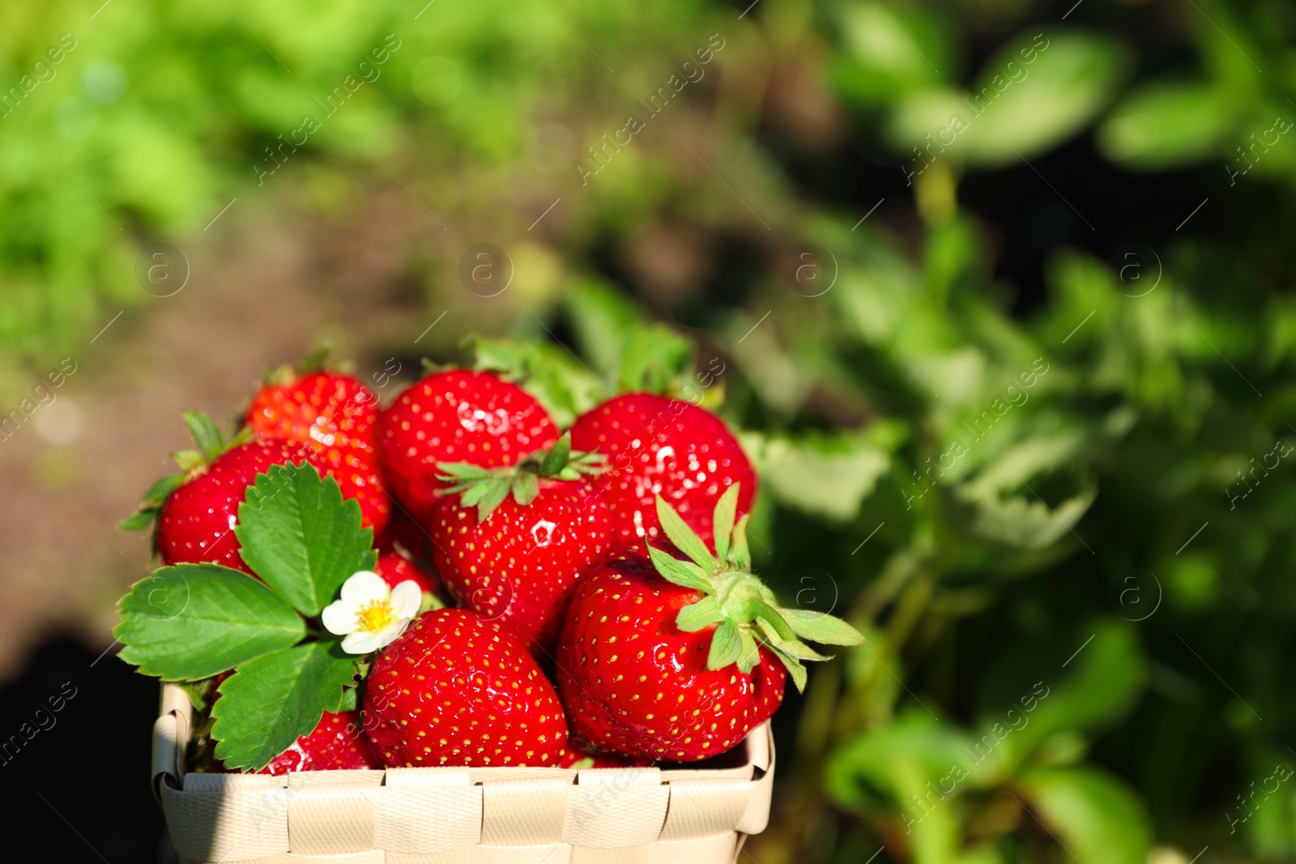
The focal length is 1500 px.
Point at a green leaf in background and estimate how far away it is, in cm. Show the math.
Position in the image: (1015, 100)
Edge pixels: (901, 146), (1127, 56)
Size in the image = sqrt((1127 - 901)^2 + (146 - 56)^2) = 243 px
Actual size: about 8.3 cm
Depth = focal length * actual size / size in the image = 1500 * 8.3 / 243 = 51.2 cm
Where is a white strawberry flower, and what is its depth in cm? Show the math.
Position in the image: (373, 611)
Edge pixels: (328, 630), (421, 591)
Size in the image = sqrt((421 - 328)^2 + (630 - 591)^2) = 101 px
Actual size: about 1.9 cm
Depth = focal length * actual size / size in the image = 1500 * 1.9 / 101 = 28.2 cm
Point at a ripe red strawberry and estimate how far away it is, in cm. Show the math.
Position in the image: (682, 648)
Edge pixels: (565, 705), (837, 619)
Size in the image = sqrt((837 - 565)^2 + (705 - 619)^2) = 285 px
Actual size: about 5.1 cm
Depth = focal length * actual size / size in the image = 1500 * 5.1 / 285 = 26.8 cm
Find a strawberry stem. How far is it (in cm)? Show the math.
Position in the image: (739, 597)
Edge pixels: (658, 517), (824, 660)
Size in the image = sqrt((824 - 658)^2 + (660 - 517)^2) = 219 px
Actual size: about 3.9 cm
Depth = focal length * actual size / size in the image = 1500 * 3.9 / 219 = 26.7 cm
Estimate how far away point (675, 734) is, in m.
0.268
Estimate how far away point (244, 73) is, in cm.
71.0
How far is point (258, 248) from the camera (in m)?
0.713
